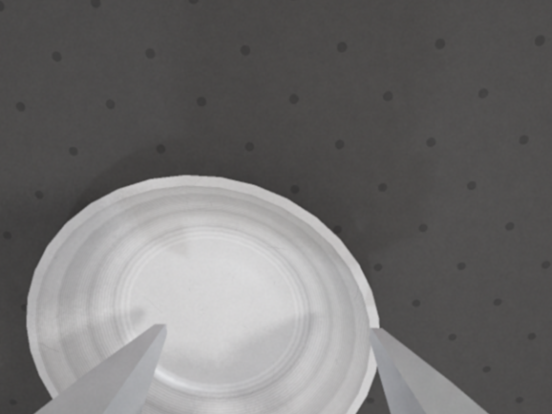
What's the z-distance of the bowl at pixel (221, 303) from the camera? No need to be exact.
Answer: 149 mm
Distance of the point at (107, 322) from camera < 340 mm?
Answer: yes
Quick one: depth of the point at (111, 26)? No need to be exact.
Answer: 125 mm
